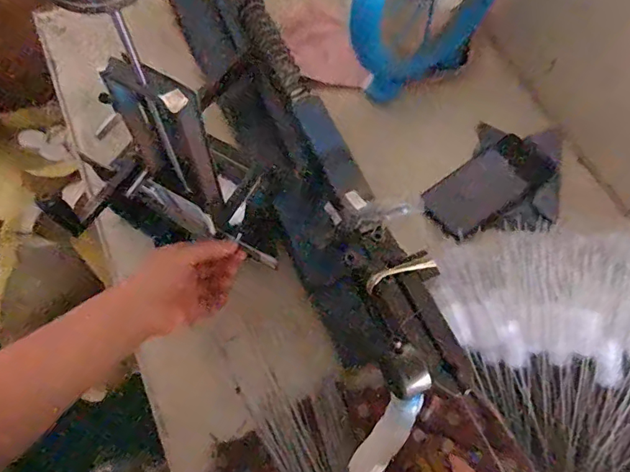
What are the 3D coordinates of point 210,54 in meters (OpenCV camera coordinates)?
(-0.153, -0.263, 0.707)

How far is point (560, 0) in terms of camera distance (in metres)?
0.610

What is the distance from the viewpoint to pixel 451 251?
53.8cm

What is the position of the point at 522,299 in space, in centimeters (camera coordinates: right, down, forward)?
(18.3, 5.7, 41.1)

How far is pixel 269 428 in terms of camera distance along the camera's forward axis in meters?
0.462

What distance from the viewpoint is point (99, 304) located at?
0.401m

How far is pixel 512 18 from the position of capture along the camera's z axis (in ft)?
2.168

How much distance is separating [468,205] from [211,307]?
0.330 m

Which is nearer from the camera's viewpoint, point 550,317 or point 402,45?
point 550,317

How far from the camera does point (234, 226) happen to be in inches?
19.25

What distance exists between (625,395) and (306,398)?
0.281 metres

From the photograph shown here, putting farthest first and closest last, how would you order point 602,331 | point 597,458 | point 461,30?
point 461,30 > point 597,458 > point 602,331

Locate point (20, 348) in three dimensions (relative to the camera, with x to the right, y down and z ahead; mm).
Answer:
(-235, 92, 369)

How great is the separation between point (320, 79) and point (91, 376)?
46.1cm

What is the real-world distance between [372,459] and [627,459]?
225mm

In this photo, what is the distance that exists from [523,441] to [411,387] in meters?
0.175

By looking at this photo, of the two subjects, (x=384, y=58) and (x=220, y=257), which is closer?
(x=220, y=257)

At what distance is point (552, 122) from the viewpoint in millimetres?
646

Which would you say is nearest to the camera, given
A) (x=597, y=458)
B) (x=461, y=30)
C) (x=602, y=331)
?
(x=602, y=331)

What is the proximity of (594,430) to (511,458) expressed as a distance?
7.9 cm

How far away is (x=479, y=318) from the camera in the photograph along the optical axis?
0.414m

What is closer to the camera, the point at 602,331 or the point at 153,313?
the point at 602,331

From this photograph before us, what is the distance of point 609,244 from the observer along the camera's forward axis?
46.2cm
